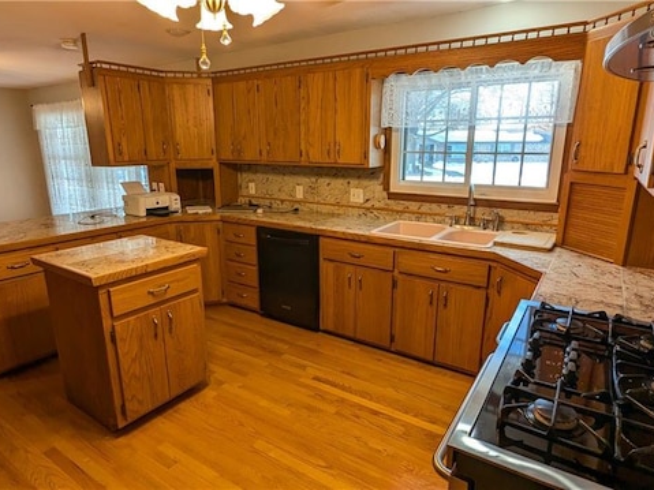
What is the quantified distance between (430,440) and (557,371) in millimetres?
1191

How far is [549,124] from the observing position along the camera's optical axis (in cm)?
253

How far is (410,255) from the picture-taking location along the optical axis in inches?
103

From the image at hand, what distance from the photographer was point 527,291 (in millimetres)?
2134

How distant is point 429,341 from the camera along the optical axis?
2.68m

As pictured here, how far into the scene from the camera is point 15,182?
6263 millimetres

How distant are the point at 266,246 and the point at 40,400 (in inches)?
69.7

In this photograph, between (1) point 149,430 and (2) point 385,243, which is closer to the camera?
(1) point 149,430

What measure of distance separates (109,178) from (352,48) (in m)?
3.69

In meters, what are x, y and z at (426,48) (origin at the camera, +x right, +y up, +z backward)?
(0.68, 1.34, -2.77)

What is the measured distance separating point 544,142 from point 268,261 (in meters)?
2.17

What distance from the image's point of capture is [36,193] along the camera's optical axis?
652 centimetres

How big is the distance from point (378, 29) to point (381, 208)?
135cm

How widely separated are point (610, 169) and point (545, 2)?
1189mm

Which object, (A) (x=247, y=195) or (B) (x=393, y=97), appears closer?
(B) (x=393, y=97)

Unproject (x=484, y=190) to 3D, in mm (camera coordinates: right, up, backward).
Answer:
(1119, 390, -2907)

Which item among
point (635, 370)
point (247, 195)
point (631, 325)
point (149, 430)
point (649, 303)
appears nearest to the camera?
point (635, 370)

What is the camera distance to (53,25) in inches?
114

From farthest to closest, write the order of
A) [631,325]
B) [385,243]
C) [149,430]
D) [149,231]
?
[149,231] > [385,243] > [149,430] > [631,325]

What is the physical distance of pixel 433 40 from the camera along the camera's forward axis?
2844 mm

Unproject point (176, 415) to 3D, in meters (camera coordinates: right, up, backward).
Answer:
(-0.83, -0.94, -2.22)

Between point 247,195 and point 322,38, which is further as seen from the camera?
point 247,195

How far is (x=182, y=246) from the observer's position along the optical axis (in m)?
2.26
